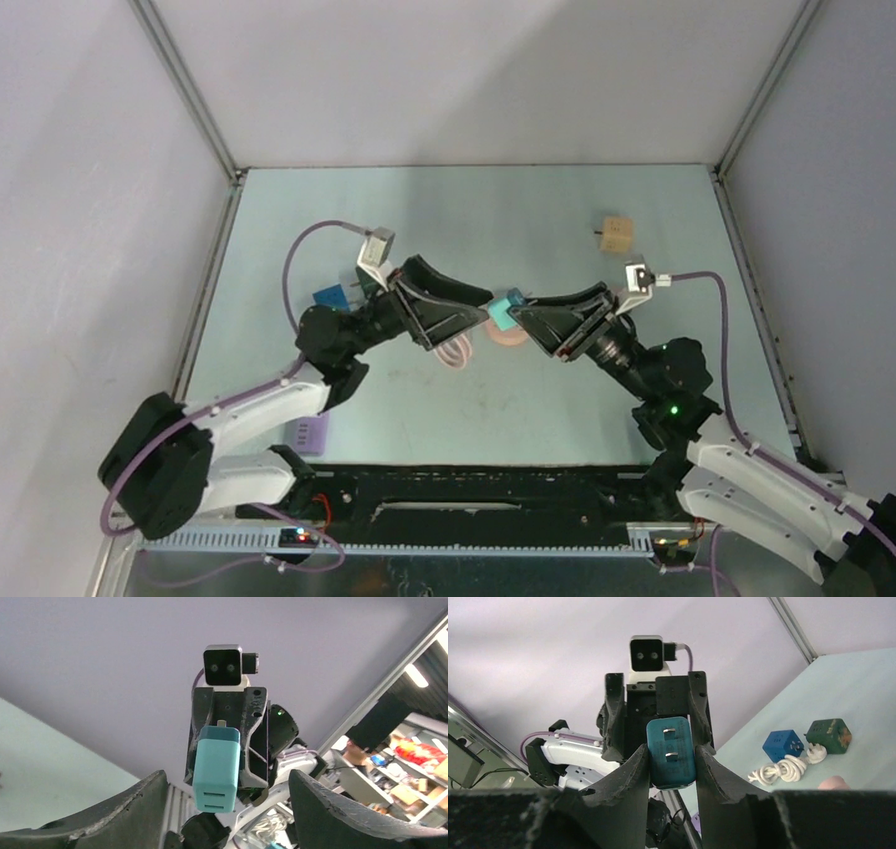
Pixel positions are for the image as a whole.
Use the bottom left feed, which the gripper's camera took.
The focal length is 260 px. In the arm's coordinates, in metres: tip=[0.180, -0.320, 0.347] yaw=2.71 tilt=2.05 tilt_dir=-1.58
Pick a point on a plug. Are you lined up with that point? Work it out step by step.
Plug: pixel (217, 767)
Spot straight below the gripper: (224, 779)
Gap right in the image ≈ -0.006 m
Gap up in the image ≈ 0.008 m
Image right, in the arm's axes = (cos(yaw), sin(yaw)) = (cos(2.71), sin(2.71)) = (-0.908, 0.418)
Image up, in the arm's axes = (-sin(yaw), cos(yaw)) = (-0.418, -0.908)
Move = gap right × image right + gap up × image up = -0.006 × (-0.908, 0.418) + 0.008 × (-0.418, -0.908) = (0.002, -0.010) m
Target = tip + move = (0.180, -0.320) + (0.002, -0.010) = (0.182, -0.330) m
Distance to move = √(0.002² + (-0.010)²) = 0.010 m
Lined up (within 0.02 m)? 0.010 < 0.02, so yes
